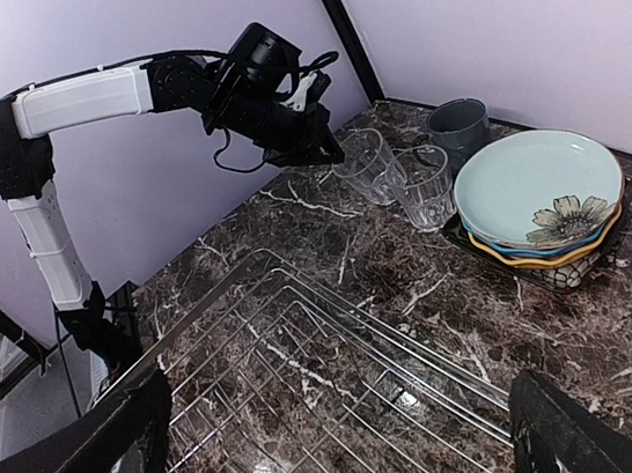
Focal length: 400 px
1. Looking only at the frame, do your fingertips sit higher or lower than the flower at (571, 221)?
In the frame, the fingertips appear lower than the flower at (571, 221).
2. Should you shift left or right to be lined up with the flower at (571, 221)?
The flower at (571, 221)? right.
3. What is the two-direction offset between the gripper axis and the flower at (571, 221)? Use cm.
You'd move 23.7cm to the right and 9.2cm down.
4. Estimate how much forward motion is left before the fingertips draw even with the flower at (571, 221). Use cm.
Looks like 25.4cm.
